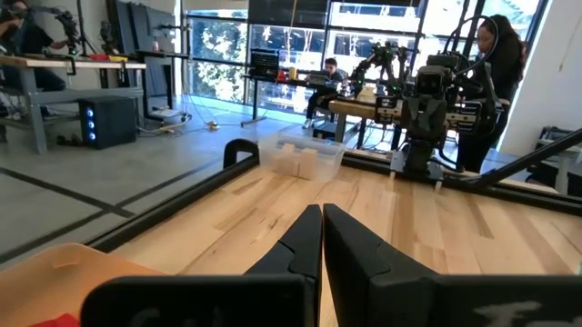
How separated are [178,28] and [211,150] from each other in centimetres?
221.2

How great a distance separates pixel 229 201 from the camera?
52.2 centimetres

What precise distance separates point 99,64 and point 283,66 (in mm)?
2533

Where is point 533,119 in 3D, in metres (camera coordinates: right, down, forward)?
(3.482, -0.686, 4.238)

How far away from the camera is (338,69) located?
444.4 centimetres

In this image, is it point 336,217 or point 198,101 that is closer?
point 336,217

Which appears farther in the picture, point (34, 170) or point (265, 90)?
point (265, 90)

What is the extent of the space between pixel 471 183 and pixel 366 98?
1.49m

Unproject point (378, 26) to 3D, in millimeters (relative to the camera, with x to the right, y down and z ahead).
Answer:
(1214, -2003, 4193)

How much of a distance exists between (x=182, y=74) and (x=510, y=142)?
539.3 centimetres

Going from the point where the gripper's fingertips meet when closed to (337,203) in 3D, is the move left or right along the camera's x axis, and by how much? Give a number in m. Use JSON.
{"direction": "right", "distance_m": 0.073}

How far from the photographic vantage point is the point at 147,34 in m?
4.10

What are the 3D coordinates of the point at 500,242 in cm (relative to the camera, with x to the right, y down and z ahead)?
(34.4, 12.6, 48.6)

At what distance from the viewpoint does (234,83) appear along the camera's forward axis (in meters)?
5.02

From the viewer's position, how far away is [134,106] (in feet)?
11.14

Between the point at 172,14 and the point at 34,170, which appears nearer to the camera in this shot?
the point at 34,170

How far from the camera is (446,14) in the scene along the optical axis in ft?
13.05

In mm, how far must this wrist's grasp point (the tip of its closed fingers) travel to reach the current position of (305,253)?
42

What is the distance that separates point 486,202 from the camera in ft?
2.12

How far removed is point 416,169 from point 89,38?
439.1cm

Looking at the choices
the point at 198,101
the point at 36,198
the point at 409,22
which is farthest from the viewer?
the point at 198,101

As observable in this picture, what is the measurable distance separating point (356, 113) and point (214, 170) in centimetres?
159.4

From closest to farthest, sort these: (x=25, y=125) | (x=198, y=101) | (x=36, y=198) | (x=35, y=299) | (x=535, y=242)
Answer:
(x=35, y=299)
(x=535, y=242)
(x=36, y=198)
(x=25, y=125)
(x=198, y=101)

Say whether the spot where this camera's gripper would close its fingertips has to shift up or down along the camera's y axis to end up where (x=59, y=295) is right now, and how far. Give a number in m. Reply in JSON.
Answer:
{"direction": "down", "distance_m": 0.098}

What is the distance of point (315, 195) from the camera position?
22.93 inches

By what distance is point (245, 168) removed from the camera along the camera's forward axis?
2.182 ft

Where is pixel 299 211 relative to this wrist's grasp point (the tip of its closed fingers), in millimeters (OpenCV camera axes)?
(0, 59, 405)
